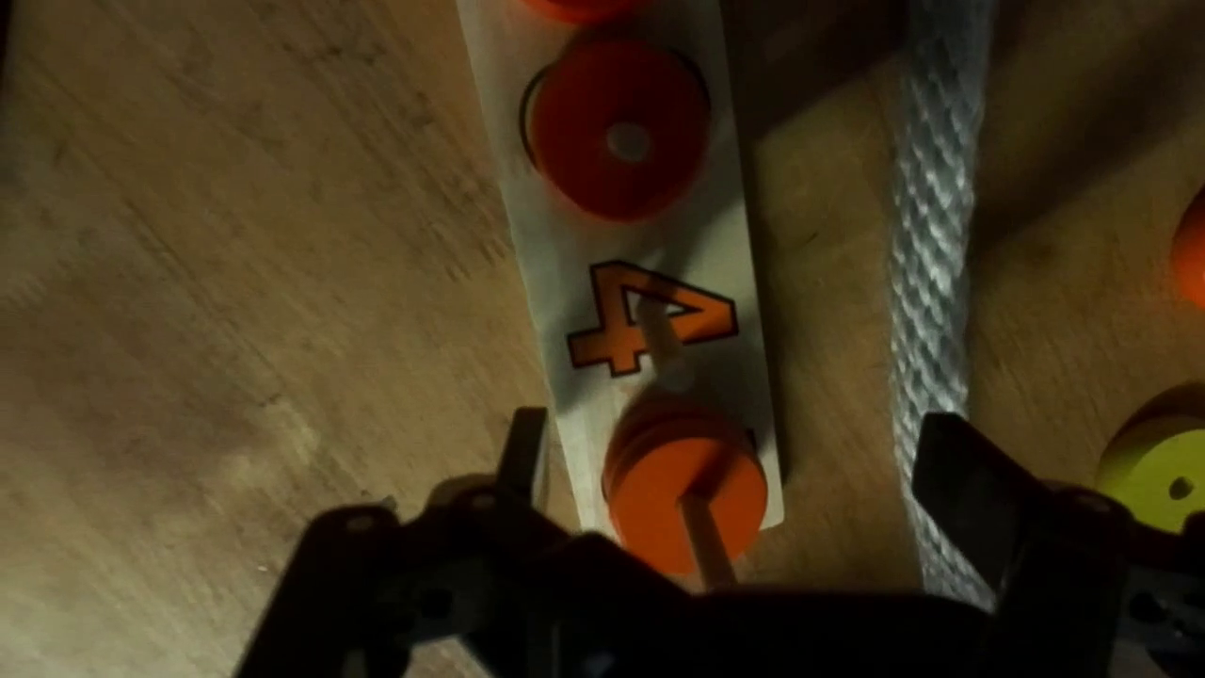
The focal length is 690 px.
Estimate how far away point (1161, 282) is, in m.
0.18
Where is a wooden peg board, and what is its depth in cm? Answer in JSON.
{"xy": [584, 255], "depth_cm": 15.4}
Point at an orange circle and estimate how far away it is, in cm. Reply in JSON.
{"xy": [621, 83], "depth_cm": 13.2}
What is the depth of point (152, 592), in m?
0.18
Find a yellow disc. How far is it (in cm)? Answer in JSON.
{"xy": [1152, 462], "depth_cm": 18.9}
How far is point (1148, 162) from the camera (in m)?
0.17
